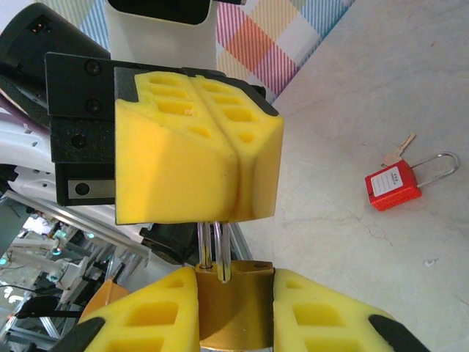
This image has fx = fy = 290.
Sliding the red padlock at column 393, row 184 over to the brass padlock at column 234, row 312 would move it in the image in this vertical direction: down.
Carrying the small brass-coloured key at column 397, row 150 to the brass padlock at column 234, row 312 means a horizontal move to the left in the frame.
Going from the red padlock at column 393, row 184 to the small brass-coloured key at column 397, row 150 in camera left/right, up/down and forward/back terms: 3 centimeters to the right, 4 centimeters up and 4 centimeters forward.
the small brass-coloured key at column 397, row 150 is the destination; in depth from the camera, the brass padlock at column 234, row 312 goes farther
